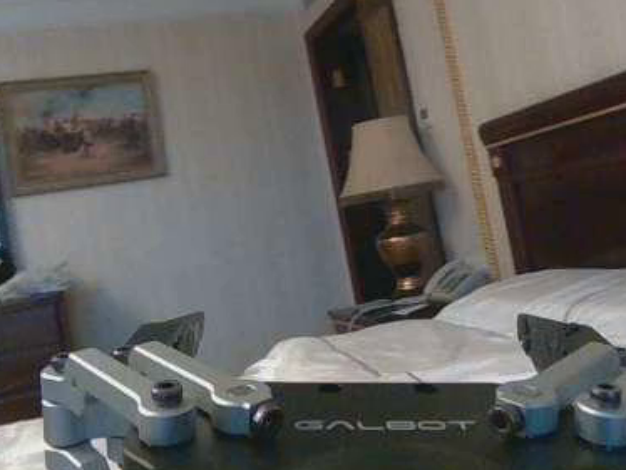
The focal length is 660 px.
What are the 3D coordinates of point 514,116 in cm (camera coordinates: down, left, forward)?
(-39.0, -66.0, 210.2)

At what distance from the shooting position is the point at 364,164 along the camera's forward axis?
2615mm

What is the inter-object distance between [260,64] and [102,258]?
1.455 meters

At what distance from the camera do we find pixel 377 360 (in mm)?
1396

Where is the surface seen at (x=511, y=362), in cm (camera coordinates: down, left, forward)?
(20.4, -32.0, 106.9)

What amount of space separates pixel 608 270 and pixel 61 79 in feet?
9.751

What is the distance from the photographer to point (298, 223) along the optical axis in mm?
3945

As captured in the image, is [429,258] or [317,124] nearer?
[429,258]

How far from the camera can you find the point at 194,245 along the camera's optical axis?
3749 mm

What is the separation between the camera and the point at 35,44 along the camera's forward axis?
3518mm

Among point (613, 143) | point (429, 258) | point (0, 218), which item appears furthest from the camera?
point (0, 218)

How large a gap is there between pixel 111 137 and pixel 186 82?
0.538 metres

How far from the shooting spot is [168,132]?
12.220 ft

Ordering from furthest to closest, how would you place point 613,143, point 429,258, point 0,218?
1. point 0,218
2. point 429,258
3. point 613,143

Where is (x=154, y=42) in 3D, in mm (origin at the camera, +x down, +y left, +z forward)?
(-1115, 915, 3721)

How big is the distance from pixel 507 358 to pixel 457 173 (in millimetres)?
1619

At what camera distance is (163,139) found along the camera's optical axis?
3716mm

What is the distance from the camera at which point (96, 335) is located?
3568 millimetres

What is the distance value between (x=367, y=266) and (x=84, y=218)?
1605 millimetres

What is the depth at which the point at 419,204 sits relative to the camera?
9.160ft

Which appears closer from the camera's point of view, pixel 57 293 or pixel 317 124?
pixel 57 293

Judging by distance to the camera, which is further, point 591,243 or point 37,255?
point 37,255

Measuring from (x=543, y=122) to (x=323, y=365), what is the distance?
1.087m
